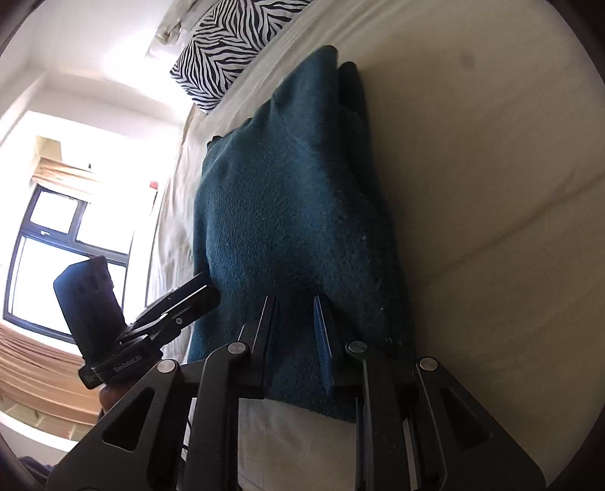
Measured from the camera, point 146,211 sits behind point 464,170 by 2212 millimeters.
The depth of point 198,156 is 538 millimeters.
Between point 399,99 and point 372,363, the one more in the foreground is point 372,363.
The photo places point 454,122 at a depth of 91 millimeters.
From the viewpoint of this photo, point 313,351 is 120 millimeters away.
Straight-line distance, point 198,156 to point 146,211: 2303 millimeters.
